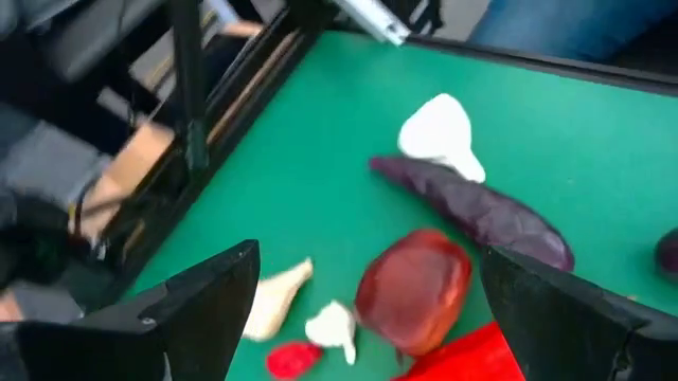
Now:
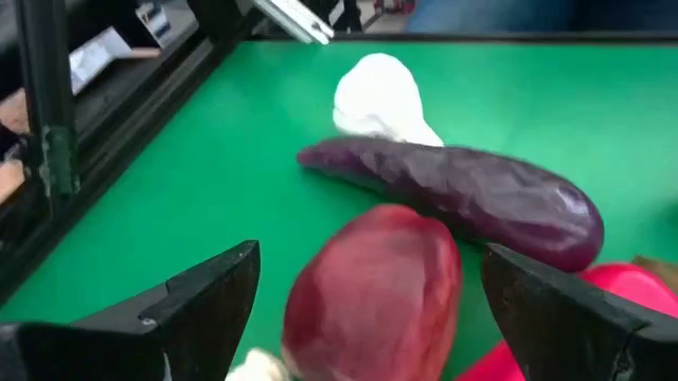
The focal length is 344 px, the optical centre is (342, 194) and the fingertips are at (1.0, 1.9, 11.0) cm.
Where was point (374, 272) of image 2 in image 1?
[411, 277]
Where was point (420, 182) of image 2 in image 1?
[453, 211]
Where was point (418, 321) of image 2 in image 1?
[433, 311]
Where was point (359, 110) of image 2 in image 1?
[418, 148]
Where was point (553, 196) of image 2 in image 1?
[541, 240]
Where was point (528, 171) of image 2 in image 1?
[529, 219]
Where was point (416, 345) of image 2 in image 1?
[429, 324]
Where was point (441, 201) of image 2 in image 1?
[465, 228]
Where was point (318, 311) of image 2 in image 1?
[376, 298]
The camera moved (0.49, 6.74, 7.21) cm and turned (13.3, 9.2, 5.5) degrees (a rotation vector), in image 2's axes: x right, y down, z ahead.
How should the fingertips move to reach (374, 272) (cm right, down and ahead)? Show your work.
Same point in image 1: (411, 277)
Lens distortion: small
Corrected for the turn = (411, 277) rotated by (-13.3, -9.2, -5.5) degrees = (370, 360)
Shift in y = 360 − 272 = 88 px
Pixels from centre = 360 − 194 = 166 px
Depth = (focal length × move down − pixels from centre × move ahead) / shift = (344 × 6.74 − 166 × 7.21) / 88 = (2318.56 − 1196.86) / 88 = 1121.7 / 88 = 12.7 cm
Right of the camera = (x − centre x) × depth / focal length = (374 − 342) × 12.7 / 344 = 1.2 cm
Down from the camera = (y − centre y) × depth / focal length = (272 − 194) × 12.7 / 344 = 2.9 cm
Offset = (right, down, depth) − fingertips = (1.2, 2.9, 12.7) − (1.0, 1.9, 11.0) = (0.2, 1.0, 1.7) cm
Between the fingers? maybe
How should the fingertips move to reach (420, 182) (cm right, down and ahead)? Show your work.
Same point in image 1: (453, 211)
Lens distortion: small
Corrected for the turn = (453, 211) rotated by (-13.3, -9.2, -5.5) degrees = (402, 283)
Shift in y = 283 − 182 = 101 px
Pixels from centre = 283 − 194 = 89 px
Depth = (focal length × move down − pixels from centre × move ahead) / shift = (344 × 6.74 − 89 × 7.21) / 101 = (2318.56 − 641.69) / 101 = 1676.87 / 101 = 16.6 cm
Right of the camera = (x − centre x) × depth / focal length = (420 − 342) × 16.6 / 344 = 3.8 cm
Down from the camera = (y − centre y) × depth / focal length = (182 − 194) × 16.6 / 344 = -0.6 cm
Offset = (right, down, depth) − fingertips = (3.8, -0.6, 16.6) − (1.0, 1.9, 11.0) = (2.8, -2.5, 5.6) cm
Between the fingers? no
